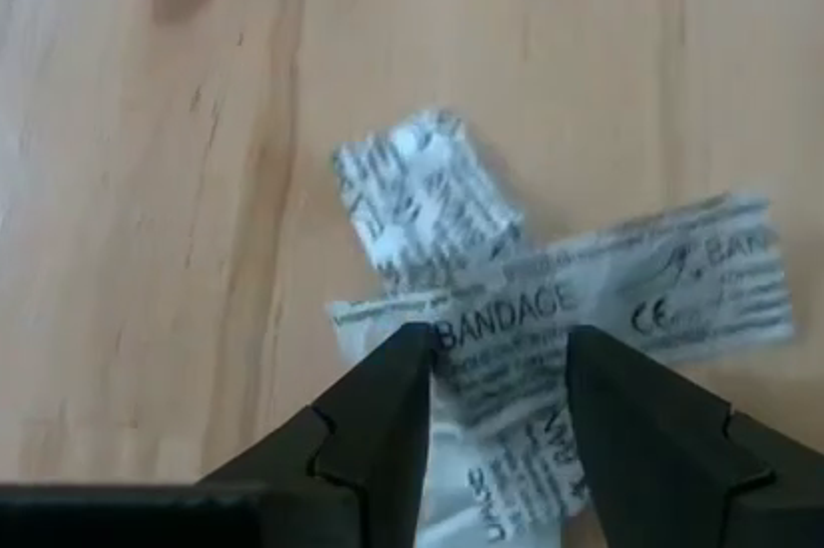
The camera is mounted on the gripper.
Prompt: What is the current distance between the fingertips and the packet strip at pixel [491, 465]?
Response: 1.7cm

